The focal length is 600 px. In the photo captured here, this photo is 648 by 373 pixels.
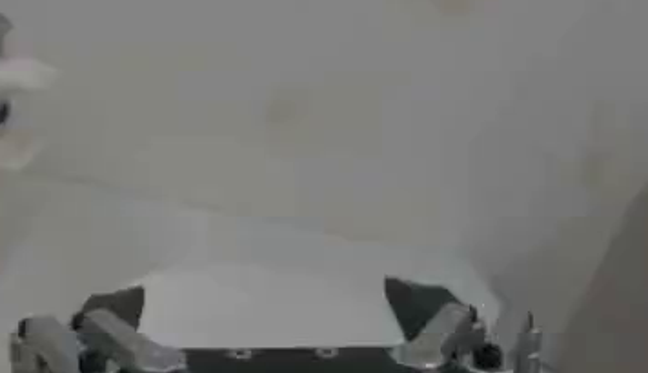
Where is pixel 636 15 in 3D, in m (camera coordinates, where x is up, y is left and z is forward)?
(0.189, -0.339, 0.691)

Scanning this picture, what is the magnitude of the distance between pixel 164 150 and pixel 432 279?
13.69 inches

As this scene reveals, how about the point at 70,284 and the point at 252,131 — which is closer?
the point at 70,284

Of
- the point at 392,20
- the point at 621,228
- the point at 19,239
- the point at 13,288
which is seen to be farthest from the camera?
the point at 621,228

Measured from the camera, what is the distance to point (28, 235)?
0.57m

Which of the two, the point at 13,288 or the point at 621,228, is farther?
the point at 621,228

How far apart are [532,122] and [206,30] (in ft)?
1.29

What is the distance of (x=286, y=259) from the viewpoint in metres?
0.65

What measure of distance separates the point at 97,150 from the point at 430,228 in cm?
42.5

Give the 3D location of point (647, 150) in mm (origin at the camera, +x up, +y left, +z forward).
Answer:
(44, -370, 741)

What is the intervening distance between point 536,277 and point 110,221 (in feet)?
1.73

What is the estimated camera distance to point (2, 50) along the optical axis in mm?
405

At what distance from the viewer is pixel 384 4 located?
2.195 feet

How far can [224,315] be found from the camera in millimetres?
509

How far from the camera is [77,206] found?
65.9 cm

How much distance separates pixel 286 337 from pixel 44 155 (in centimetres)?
41.1

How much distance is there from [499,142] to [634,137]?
0.497 feet

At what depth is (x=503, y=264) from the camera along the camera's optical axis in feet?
2.57

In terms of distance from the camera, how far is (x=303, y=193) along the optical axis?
74.0 cm

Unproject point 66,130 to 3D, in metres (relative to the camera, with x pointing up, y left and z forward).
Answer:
(0.069, 0.320, 0.697)

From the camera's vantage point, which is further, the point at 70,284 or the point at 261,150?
the point at 261,150

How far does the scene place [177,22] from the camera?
0.66 meters

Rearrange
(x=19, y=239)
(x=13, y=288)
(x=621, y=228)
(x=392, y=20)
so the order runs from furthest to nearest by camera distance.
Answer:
(x=621, y=228), (x=392, y=20), (x=19, y=239), (x=13, y=288)
